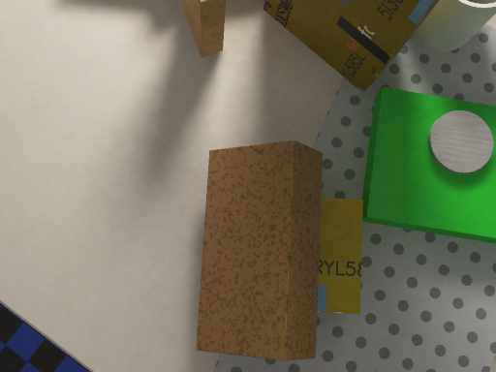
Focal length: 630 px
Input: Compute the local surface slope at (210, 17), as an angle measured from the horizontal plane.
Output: 90 deg
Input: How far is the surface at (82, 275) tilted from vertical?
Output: 90 deg
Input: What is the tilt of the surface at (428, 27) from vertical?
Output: 0 deg
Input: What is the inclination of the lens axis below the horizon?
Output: 79 deg
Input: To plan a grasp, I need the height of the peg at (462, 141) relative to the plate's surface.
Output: 0.8 cm
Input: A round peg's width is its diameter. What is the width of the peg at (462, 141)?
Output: 5.2 cm
